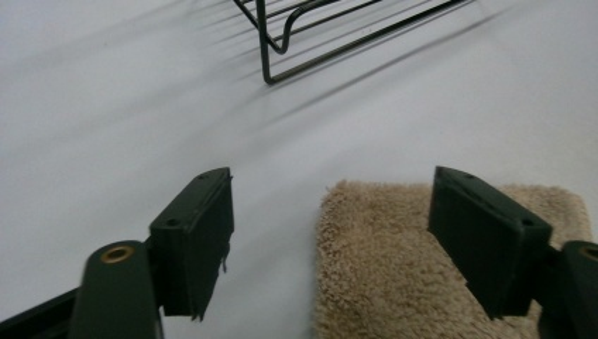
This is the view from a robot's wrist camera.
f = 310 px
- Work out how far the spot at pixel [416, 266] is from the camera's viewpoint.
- roughly 13.1 centimeters
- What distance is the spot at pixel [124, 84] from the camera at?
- roughly 18.6 centimeters
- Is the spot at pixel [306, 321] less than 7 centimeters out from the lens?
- no
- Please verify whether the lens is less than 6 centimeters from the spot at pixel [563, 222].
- no
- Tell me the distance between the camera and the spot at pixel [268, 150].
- roughly 17.0 centimeters
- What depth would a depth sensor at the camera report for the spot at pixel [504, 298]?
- roughly 7.1 centimeters
